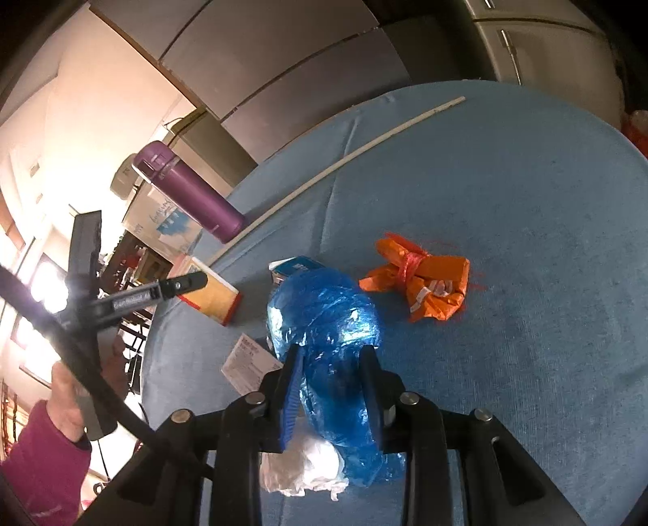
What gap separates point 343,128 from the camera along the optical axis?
440 mm

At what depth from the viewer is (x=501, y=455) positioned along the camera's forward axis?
46mm

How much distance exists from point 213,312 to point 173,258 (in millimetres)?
1605

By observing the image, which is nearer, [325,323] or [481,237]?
[325,323]

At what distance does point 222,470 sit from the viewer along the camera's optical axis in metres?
0.045

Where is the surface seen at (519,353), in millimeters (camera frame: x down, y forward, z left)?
(45, 119, -124)

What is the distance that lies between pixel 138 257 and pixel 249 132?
3040mm

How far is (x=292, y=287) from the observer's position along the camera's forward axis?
144 mm

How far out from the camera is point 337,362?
11.3cm

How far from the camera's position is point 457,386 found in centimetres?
13.4

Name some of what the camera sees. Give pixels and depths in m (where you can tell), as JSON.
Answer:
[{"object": "crumpled blue plastic bag", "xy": [324, 324], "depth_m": 0.123}, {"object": "white plastic wad", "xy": [302, 469]}, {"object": "small printed paper slip", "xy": [249, 364], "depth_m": 0.204}, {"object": "orange wrapper", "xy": [421, 283], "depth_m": 0.163}]

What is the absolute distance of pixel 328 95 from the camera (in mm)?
536

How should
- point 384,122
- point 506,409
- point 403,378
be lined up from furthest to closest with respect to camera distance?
point 384,122 > point 403,378 > point 506,409

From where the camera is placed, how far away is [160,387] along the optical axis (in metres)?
0.318

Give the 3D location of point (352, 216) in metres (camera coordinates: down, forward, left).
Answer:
(-0.074, 0.271, -0.029)

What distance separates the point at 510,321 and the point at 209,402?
1.012ft

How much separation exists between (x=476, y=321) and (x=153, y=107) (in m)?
2.089

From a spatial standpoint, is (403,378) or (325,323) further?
(403,378)
